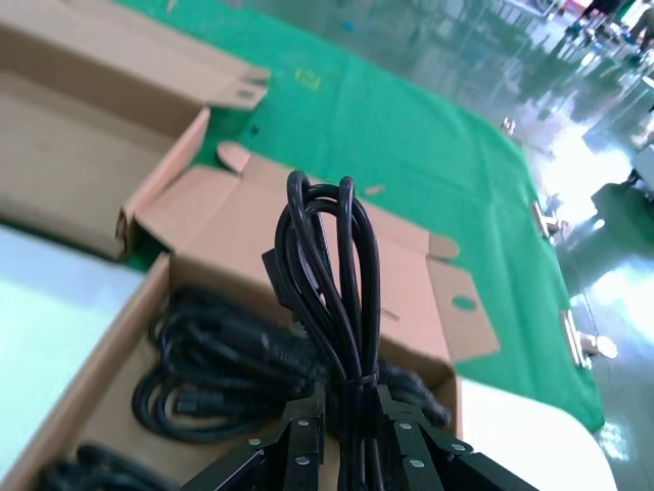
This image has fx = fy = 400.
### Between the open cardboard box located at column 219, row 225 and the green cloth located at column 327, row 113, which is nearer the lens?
The nearer one is the open cardboard box.

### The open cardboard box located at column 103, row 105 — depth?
It's 43.0 cm away.

